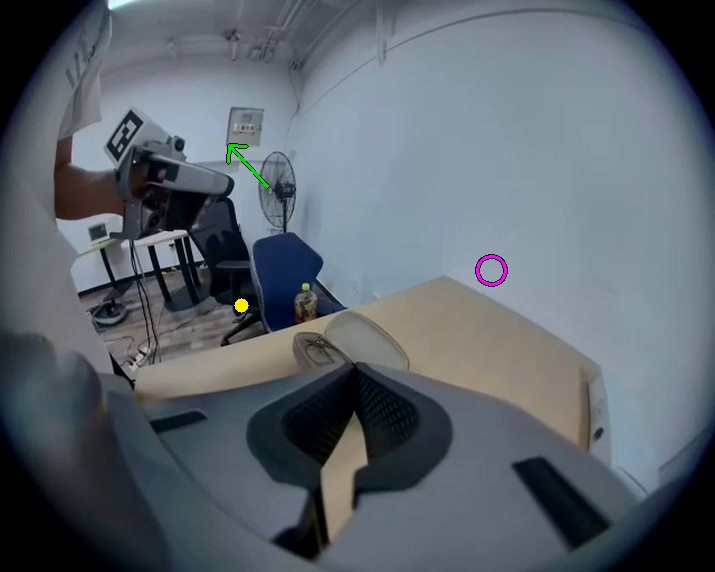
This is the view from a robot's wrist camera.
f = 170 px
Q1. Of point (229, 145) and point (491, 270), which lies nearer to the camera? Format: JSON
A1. {"estimate": "point (491, 270)"}

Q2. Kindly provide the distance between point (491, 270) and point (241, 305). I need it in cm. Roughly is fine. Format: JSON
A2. {"estimate_cm": 127}

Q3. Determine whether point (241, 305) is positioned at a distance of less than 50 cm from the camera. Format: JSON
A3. {"estimate": false}

